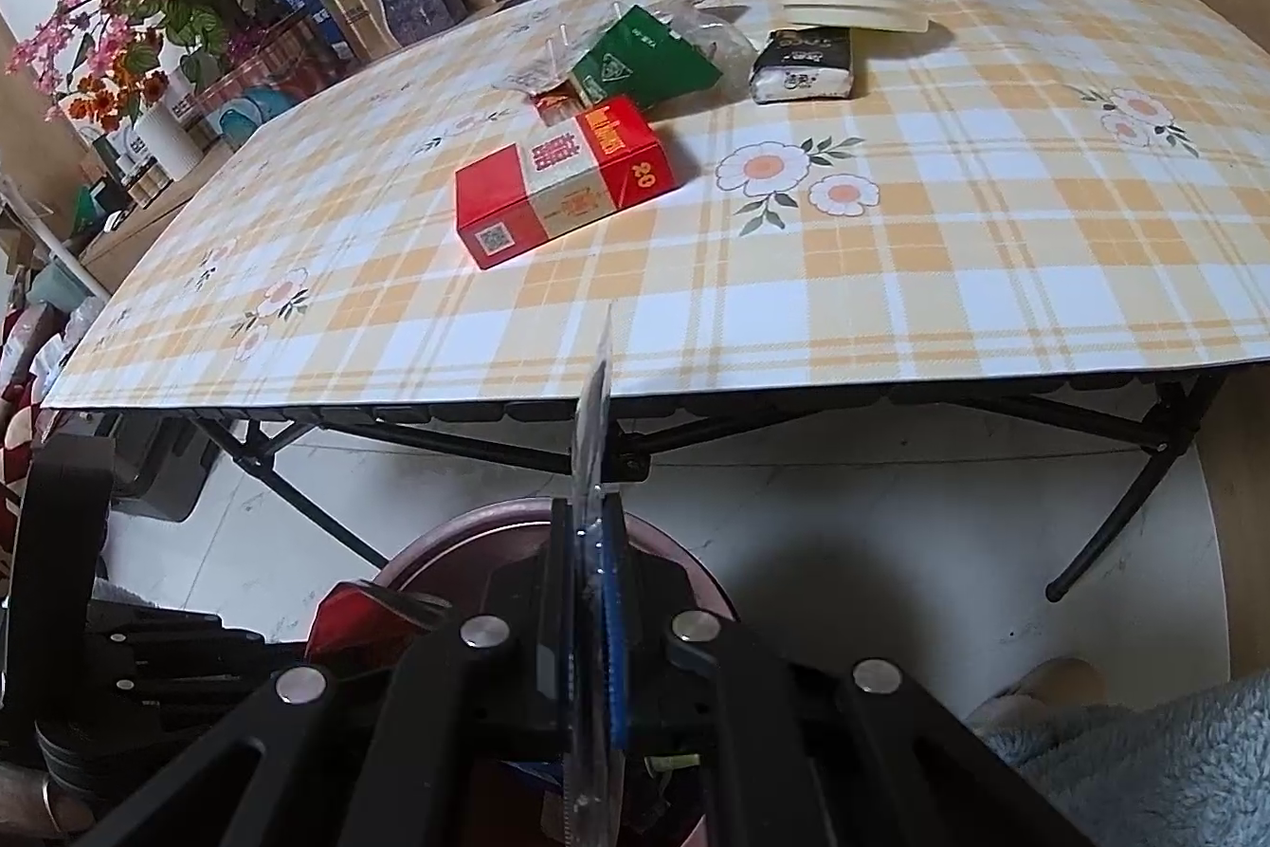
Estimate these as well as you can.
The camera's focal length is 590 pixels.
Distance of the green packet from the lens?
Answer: 9.5 inches from the camera.
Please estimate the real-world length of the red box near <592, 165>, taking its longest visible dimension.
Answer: Maybe 3.4 inches.
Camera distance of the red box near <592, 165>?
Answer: Close to 8.5 inches.
